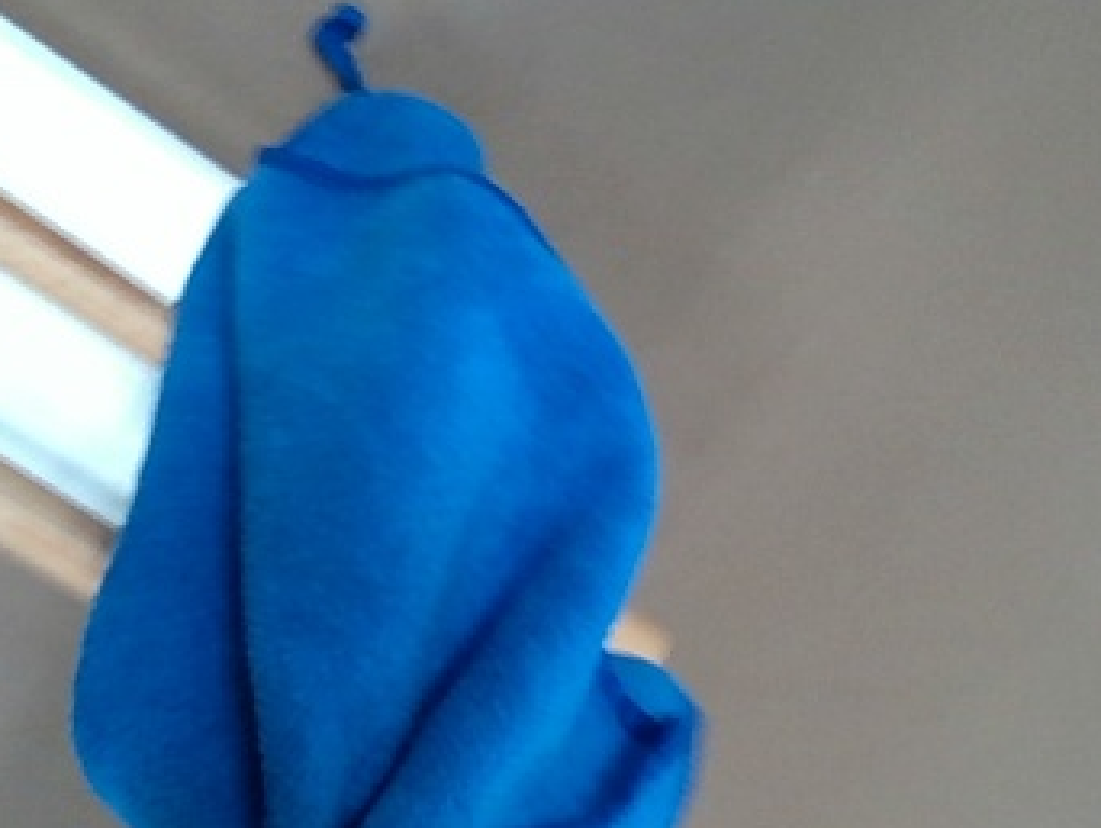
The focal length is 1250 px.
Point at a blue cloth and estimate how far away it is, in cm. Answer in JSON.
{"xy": [358, 716], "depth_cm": 13.3}
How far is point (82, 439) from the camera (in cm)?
37.0
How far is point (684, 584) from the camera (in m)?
0.41
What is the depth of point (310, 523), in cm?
14.3
